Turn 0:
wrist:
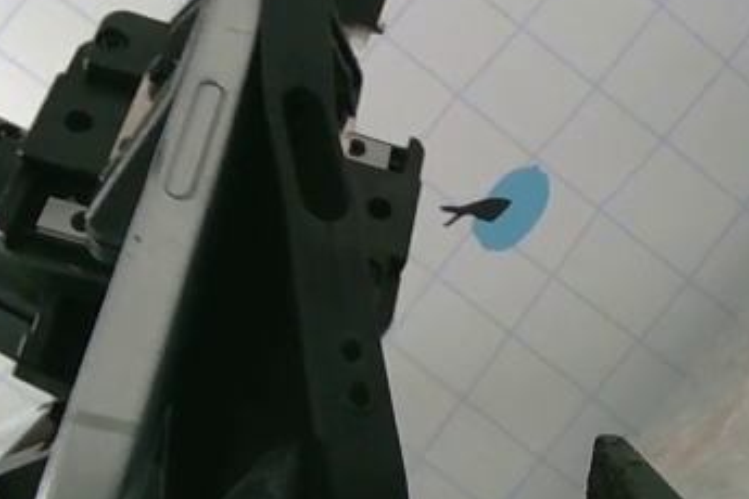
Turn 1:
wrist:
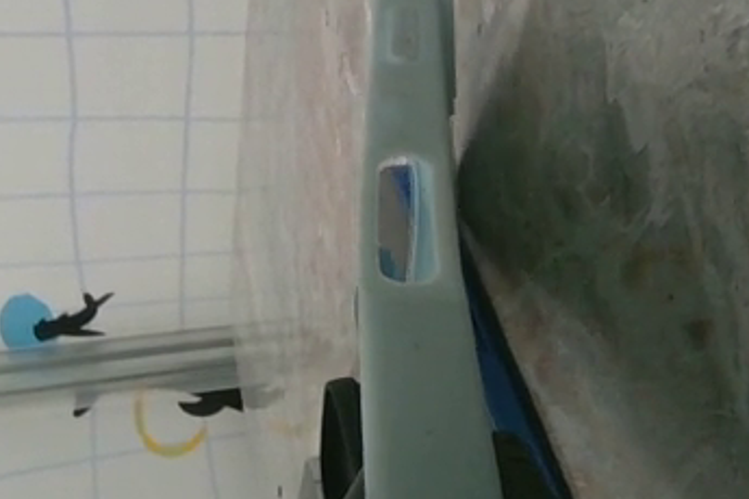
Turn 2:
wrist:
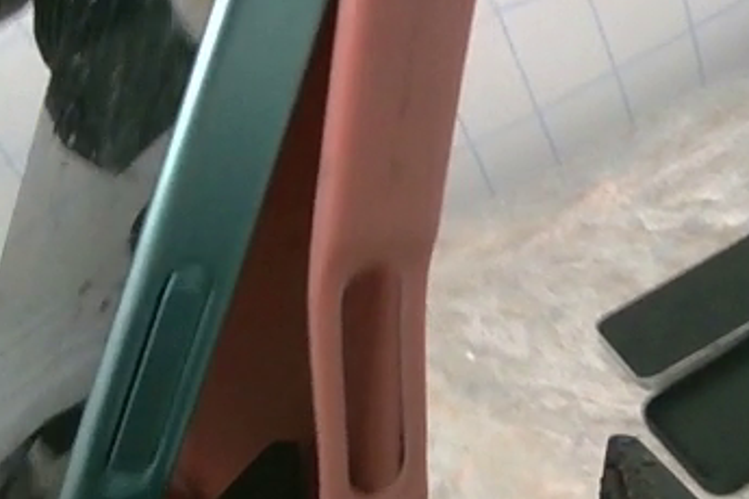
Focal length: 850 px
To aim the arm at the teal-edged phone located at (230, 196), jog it 0.6 inches left and 1.8 inches up.
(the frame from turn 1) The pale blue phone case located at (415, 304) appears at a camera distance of 3.3 inches.
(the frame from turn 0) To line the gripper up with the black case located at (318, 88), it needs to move 0.7 inches left.
